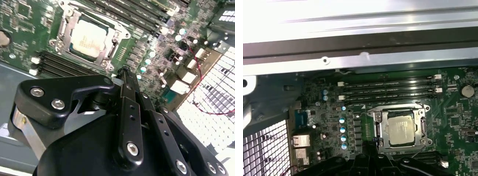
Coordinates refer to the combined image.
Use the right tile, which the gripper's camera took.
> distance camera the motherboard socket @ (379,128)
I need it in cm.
23.1 cm
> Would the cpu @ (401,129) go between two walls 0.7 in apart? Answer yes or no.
no
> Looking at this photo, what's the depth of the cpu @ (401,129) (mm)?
229 mm
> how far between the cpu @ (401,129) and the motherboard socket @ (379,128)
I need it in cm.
3.5 cm
